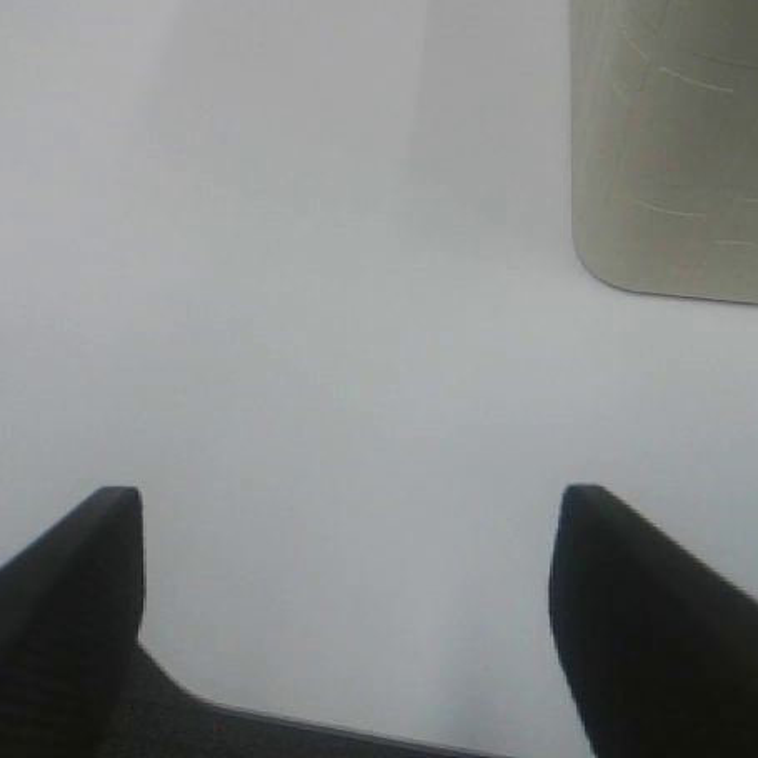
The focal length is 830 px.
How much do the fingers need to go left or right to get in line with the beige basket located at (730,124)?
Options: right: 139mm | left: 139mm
right: 139mm
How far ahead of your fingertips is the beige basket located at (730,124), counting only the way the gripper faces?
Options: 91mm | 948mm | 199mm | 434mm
199mm
